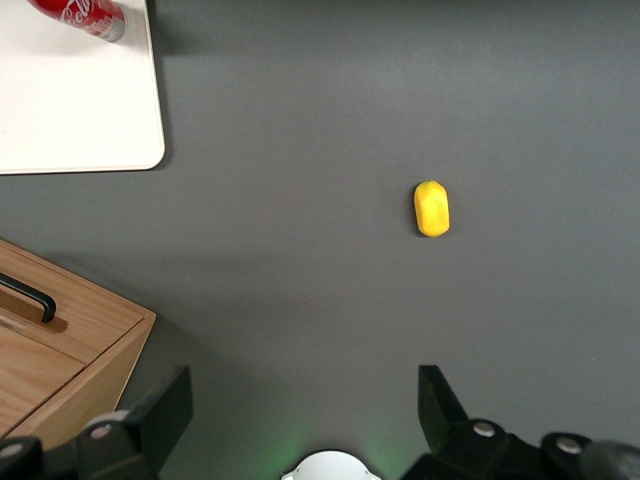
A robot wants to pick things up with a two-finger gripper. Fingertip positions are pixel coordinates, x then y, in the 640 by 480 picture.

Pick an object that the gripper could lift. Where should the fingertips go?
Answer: [[424, 236], [435, 177]]

